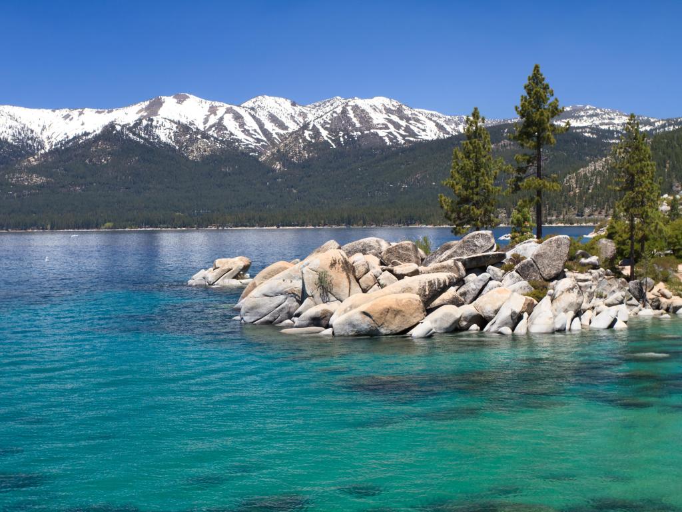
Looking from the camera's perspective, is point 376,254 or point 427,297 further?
point 376,254

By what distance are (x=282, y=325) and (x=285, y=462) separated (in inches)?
966

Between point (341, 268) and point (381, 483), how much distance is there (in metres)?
27.5

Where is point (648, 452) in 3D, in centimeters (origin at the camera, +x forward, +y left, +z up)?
(1881, -930, -593)

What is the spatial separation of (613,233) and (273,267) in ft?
97.6

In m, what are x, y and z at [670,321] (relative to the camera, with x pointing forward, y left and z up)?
(41.28, -21.86, -4.31)

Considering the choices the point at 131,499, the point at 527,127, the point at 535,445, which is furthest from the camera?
the point at 527,127

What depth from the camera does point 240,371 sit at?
29.7 m

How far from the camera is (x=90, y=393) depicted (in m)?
26.1

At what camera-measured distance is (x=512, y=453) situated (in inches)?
743

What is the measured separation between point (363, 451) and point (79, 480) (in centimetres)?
821

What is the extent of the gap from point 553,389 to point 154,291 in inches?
2075

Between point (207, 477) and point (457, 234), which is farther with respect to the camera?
point (457, 234)

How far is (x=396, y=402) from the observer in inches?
949

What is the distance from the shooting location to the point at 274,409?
2356cm

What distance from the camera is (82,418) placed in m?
22.7

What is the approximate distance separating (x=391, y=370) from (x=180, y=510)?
15.2 meters

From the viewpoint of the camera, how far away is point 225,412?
23234 millimetres

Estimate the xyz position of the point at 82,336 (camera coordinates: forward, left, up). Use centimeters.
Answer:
(4019, 1667, -519)

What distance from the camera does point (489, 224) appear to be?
68.8 metres

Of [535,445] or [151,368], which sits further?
[151,368]

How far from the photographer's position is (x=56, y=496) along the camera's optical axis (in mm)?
16406

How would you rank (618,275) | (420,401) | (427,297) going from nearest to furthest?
(420,401), (427,297), (618,275)
